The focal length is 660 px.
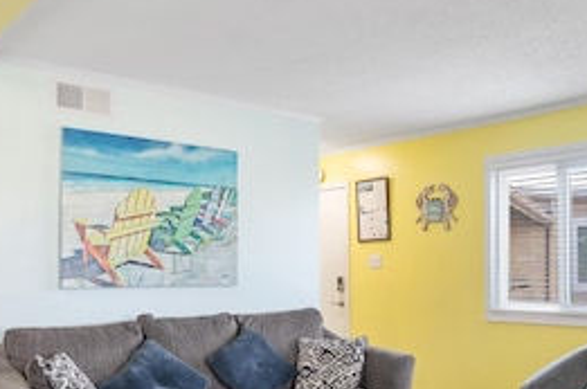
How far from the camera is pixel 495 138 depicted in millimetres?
5147

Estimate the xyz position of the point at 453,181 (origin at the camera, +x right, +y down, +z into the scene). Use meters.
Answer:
(1.35, -0.11, 5.44)

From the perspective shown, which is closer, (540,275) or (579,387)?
(579,387)

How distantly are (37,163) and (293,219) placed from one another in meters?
1.77

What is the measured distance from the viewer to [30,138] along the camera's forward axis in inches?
160

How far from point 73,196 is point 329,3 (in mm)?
1983

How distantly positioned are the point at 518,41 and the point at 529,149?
1.64 metres

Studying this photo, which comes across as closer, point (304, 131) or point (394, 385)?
point (394, 385)

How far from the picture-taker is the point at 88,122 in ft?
14.0

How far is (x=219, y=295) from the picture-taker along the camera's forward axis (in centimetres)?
461

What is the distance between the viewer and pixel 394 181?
5998 millimetres

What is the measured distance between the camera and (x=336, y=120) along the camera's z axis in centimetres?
533

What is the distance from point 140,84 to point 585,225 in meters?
3.16

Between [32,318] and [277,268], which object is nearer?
[32,318]

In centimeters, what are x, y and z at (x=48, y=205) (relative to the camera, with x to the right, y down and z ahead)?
(-136, 9, 407)

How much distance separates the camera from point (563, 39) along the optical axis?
11.0 feet

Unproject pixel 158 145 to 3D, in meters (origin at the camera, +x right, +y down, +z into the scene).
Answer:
(-0.82, -0.29, 4.47)

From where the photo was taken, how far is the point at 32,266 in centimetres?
399

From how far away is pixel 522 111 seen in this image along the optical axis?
193 inches

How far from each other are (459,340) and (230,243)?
2.08 m

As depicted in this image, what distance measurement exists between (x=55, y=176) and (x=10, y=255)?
51cm
